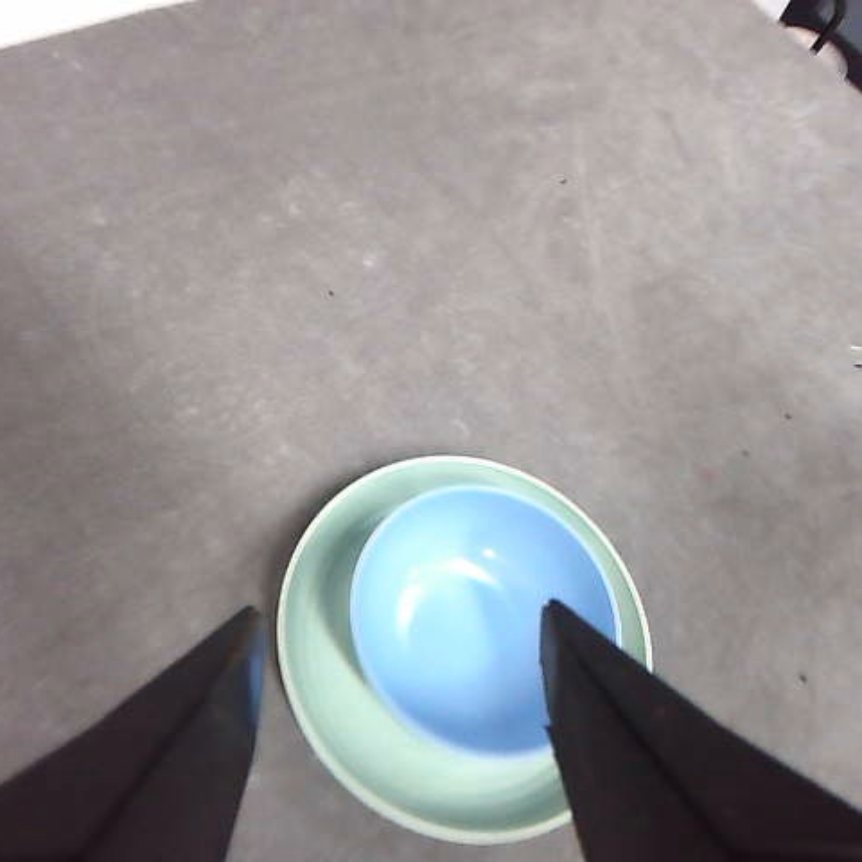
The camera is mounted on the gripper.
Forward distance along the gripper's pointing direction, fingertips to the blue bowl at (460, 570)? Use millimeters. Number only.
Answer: 295
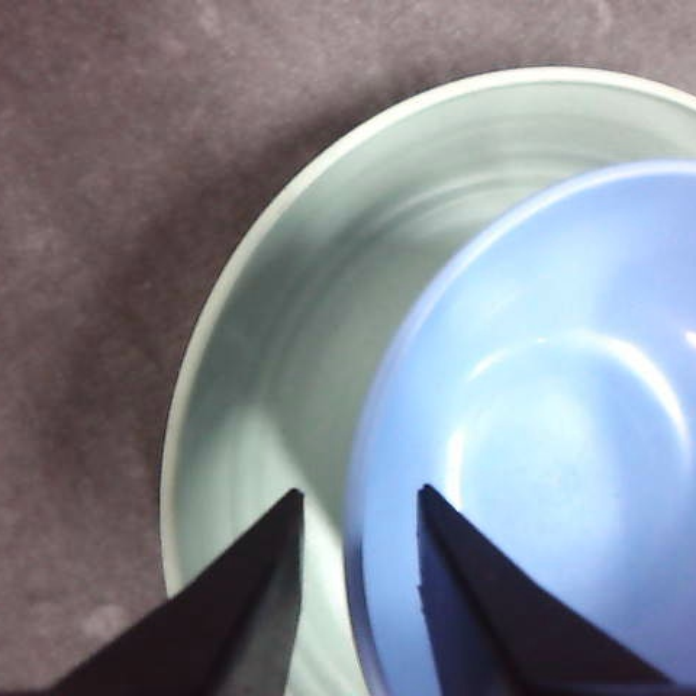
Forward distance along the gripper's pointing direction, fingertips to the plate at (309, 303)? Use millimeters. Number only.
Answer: 44
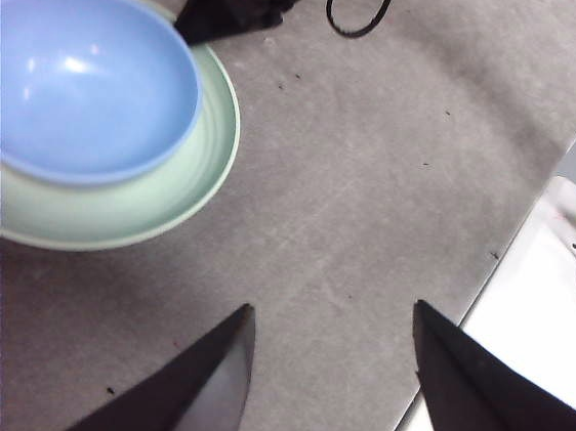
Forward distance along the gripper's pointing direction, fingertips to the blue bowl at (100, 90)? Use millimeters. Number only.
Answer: 227
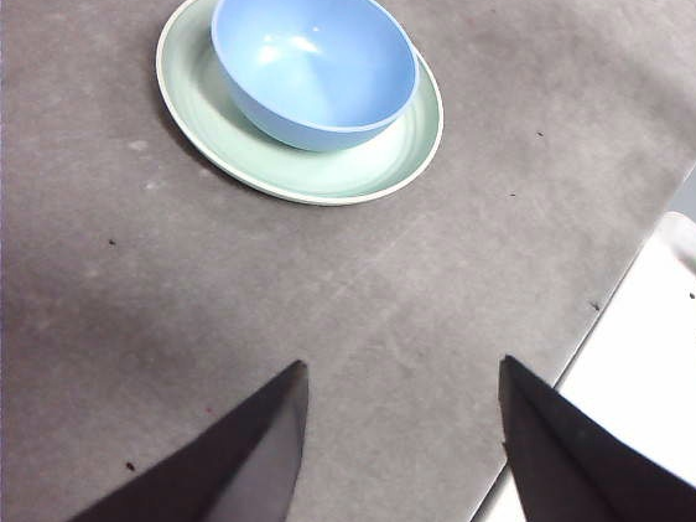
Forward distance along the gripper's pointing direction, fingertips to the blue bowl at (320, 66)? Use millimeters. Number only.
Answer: 339
